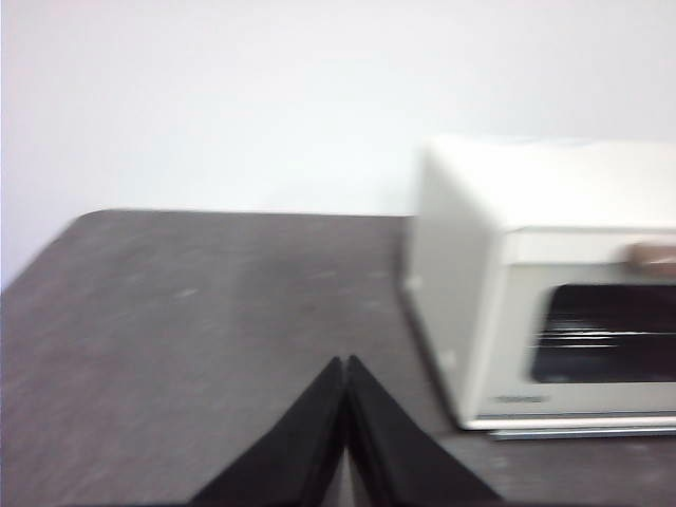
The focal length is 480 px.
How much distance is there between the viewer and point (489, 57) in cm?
70.2

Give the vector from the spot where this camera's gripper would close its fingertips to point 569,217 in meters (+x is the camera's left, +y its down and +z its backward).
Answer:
(-0.140, -0.053, -0.182)

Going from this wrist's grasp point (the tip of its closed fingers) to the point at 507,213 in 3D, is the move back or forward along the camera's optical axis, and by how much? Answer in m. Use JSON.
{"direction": "forward", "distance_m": 0.181}

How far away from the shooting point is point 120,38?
25.85 inches

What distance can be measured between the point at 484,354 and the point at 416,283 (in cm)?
15.2

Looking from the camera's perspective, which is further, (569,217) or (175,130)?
(175,130)

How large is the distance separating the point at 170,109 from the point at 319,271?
331 mm

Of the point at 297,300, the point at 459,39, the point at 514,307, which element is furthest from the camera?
the point at 459,39

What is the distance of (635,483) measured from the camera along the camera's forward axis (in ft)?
1.218

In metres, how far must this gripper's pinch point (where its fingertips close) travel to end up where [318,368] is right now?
0.357

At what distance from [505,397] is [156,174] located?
24.05 inches

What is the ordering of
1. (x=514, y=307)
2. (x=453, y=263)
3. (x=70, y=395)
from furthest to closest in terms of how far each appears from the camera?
(x=70, y=395), (x=453, y=263), (x=514, y=307)

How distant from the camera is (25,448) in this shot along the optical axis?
36.8cm

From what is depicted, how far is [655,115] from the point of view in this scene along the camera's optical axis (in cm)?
76.3

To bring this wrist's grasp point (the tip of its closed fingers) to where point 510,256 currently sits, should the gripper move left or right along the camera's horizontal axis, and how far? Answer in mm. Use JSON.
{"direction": "right", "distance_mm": 104}

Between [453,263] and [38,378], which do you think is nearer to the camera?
[453,263]

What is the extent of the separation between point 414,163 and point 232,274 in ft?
1.147

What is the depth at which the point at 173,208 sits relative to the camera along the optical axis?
30.71 inches

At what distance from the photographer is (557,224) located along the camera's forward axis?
0.299 meters

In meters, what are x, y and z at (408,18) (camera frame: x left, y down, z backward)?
(-0.086, -0.328, -0.670)

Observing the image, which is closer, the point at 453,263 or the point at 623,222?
the point at 623,222

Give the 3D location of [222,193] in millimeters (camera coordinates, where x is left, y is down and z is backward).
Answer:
(200, -98, -775)

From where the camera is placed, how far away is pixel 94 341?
1.593 ft

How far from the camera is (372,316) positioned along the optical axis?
0.553 metres

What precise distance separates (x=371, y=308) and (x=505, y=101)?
0.404 m

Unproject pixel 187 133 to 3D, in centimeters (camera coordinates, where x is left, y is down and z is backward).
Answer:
(23.9, -18.2, -72.4)

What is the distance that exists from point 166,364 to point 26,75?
0.492m
